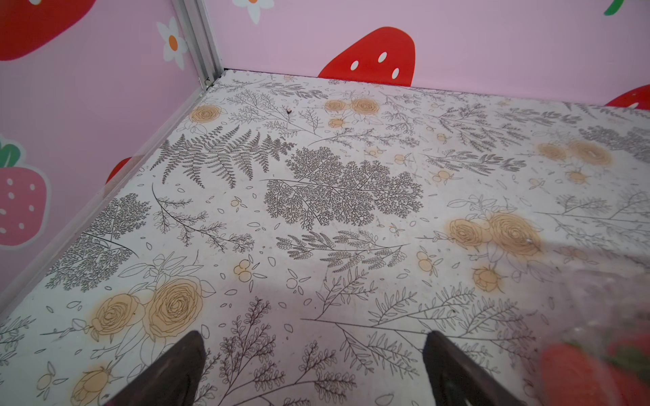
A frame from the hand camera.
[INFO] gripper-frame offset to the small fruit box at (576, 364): right 130 mm; down 27 mm; forward 6 mm
